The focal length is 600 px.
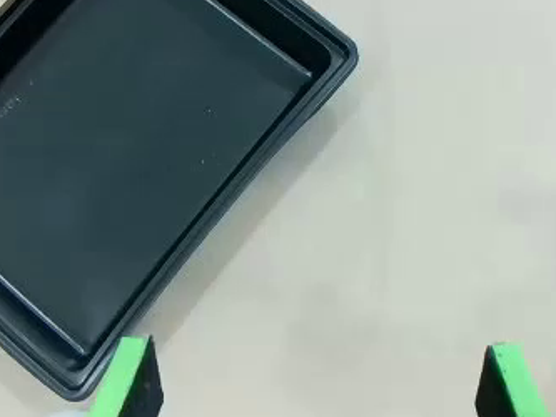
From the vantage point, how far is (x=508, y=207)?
0.280m

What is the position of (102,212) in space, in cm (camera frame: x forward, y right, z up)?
(25.7, -7.8, -0.2)

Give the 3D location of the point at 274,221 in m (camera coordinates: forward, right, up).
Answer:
(0.268, -0.002, -0.006)

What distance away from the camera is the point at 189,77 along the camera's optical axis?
26.8cm

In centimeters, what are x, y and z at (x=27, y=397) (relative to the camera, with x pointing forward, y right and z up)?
(24.6, -11.4, -8.6)

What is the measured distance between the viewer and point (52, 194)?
256 millimetres

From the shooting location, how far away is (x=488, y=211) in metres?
0.279

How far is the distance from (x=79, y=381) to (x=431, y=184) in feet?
0.591

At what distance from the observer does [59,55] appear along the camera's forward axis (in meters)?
0.263

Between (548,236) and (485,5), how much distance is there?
0.126 metres

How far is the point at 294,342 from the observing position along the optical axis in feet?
0.860

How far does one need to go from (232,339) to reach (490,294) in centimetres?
12.4

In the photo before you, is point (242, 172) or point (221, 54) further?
point (221, 54)

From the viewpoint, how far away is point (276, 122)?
26.2 cm

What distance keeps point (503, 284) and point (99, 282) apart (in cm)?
18.9

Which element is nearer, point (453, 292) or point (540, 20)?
point (453, 292)

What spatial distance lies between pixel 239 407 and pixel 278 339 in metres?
0.036

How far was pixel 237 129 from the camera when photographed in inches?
10.51

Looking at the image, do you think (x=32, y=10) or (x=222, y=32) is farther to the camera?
(x=222, y=32)

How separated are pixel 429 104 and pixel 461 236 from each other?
66 mm

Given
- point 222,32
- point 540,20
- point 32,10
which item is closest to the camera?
point 32,10

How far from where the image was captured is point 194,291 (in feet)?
0.854

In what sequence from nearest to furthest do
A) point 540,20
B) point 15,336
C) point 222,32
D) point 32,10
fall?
point 15,336
point 32,10
point 222,32
point 540,20
